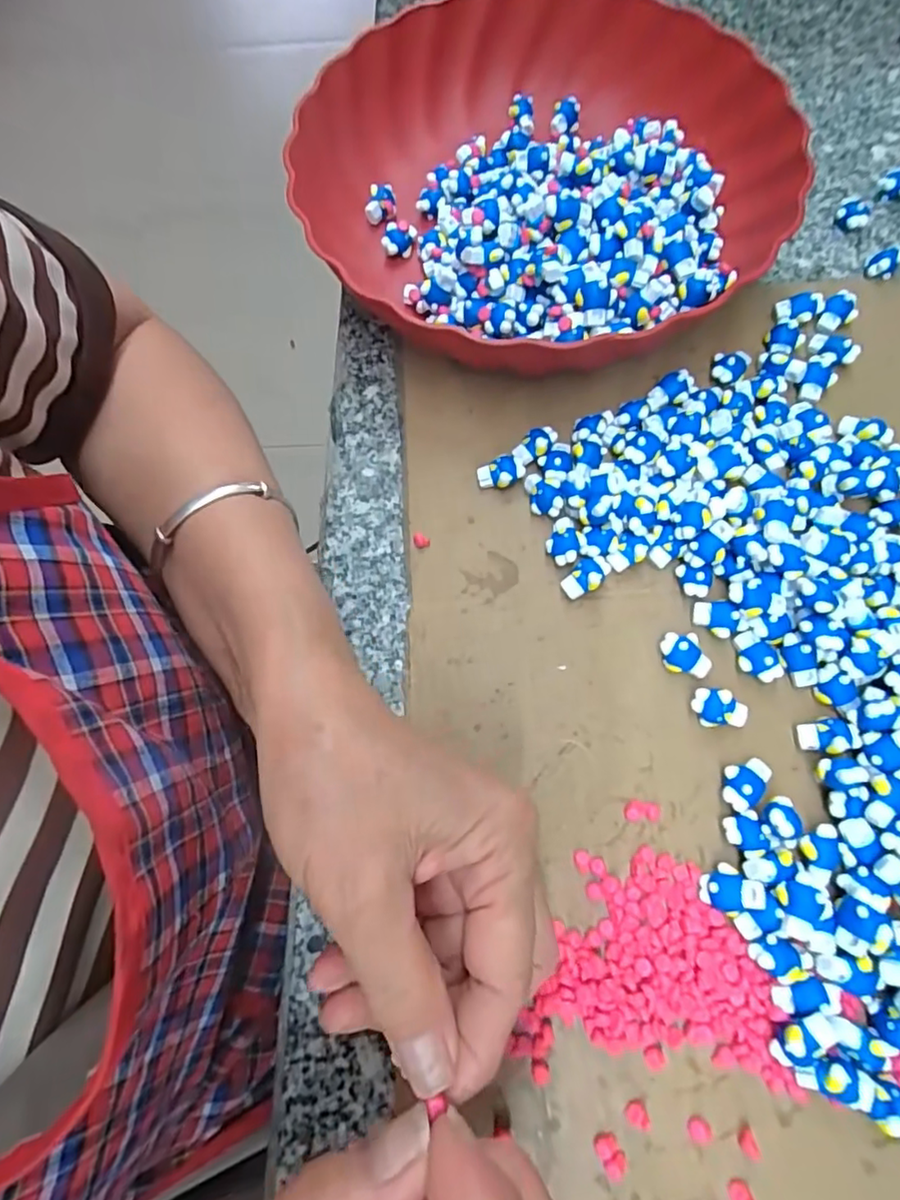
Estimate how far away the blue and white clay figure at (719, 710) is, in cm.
24.0
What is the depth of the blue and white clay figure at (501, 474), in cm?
27.7
